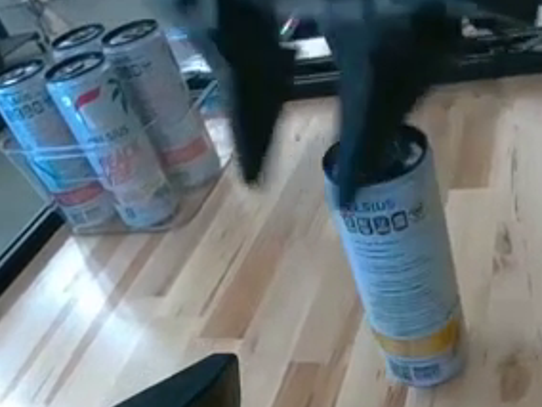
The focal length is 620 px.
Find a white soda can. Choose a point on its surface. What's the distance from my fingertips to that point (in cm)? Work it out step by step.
Where the fingertips would meet: pixel (416, 385), depth ≈ 11.0 cm
White soda can: pixel (140, 60), depth ≈ 54.8 cm
Forward = object depth - fingertip depth = 54.8 - 11.0 = 43.8 cm
Right of the fingertips ≈ -20.5 cm
Down from the fingertips ≈ -21.2 cm
Total distance = √(forward² + right² + down²) = √(43.8² + (-20.5)² + (-21.2)²) = 52.8 cm
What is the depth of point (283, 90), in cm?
29.4
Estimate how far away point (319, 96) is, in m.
0.74
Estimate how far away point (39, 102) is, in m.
0.53
